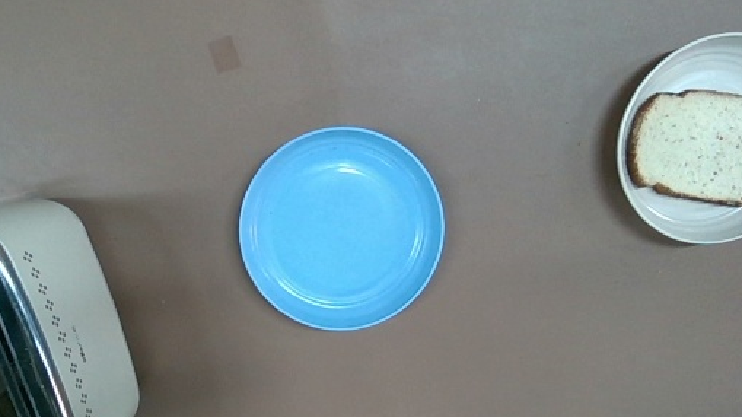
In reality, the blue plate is 20.1 centimetres wide.
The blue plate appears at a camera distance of 56.1 centimetres.
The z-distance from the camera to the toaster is 47.0 centimetres.
